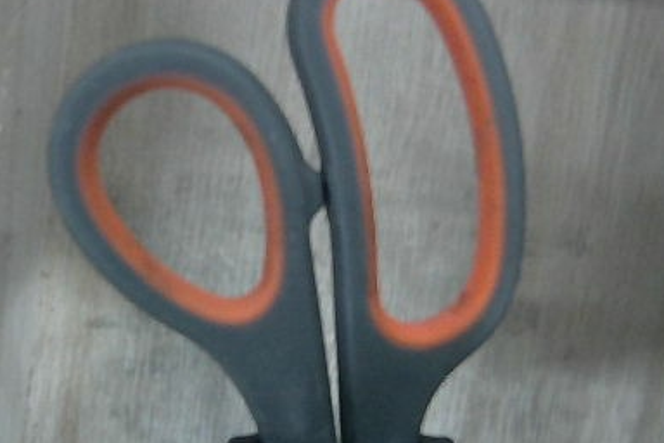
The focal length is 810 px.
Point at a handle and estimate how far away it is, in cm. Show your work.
Location: (395, 362)
Endpoints: (332, 241), (523, 216)
Span in pixels = √((523 − 332)² + (241 − 216)²) = 193 px
Real span ≈ 3.3 cm
Depth = focal length × real span ÷ span in pixels = 810 × 3.3 ÷ 193 = 13.8 cm
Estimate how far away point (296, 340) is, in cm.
14.0
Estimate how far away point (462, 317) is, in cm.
14.2
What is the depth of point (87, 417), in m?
0.215
